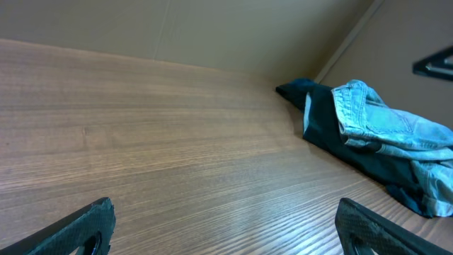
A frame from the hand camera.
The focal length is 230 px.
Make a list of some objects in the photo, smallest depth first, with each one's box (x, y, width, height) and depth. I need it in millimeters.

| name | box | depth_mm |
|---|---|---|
| dark navy garment | [276, 79, 156, 139] | 523 |
| light blue denim garment | [332, 80, 121, 136] | 574 |

